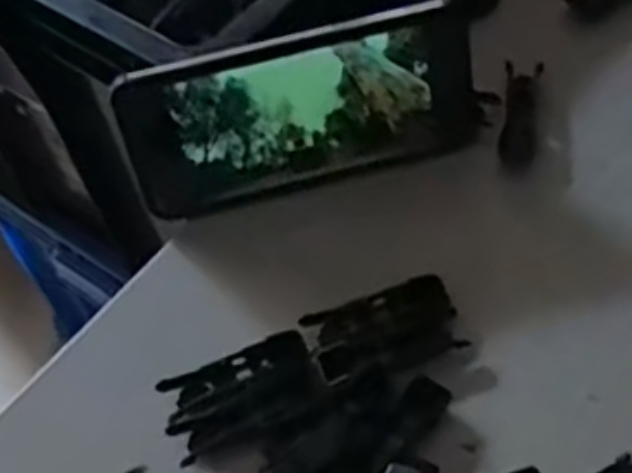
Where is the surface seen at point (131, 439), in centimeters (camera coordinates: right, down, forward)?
(-8.1, 9.0, 43.6)

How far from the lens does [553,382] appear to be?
0.436 m

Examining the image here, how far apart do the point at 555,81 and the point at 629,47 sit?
52mm

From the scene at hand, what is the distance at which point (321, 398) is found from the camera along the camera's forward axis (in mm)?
429

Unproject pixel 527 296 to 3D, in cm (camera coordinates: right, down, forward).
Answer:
(10.1, 2.9, 46.3)

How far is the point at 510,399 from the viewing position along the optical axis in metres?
0.432

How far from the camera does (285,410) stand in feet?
1.414

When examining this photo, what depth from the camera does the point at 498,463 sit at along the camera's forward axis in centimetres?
41.6

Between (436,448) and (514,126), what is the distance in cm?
18.4

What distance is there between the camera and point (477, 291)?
0.464m

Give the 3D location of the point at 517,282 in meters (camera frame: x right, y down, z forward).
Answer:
(0.097, 0.022, 0.467)

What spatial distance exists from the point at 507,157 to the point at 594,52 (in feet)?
0.302

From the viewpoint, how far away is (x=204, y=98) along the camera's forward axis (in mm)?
466

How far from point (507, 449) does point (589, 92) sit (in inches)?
8.36

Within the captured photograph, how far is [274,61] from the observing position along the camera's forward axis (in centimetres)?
46.4

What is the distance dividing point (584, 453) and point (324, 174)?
0.190 meters

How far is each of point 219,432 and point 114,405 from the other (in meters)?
0.050

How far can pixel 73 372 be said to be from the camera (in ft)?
1.496
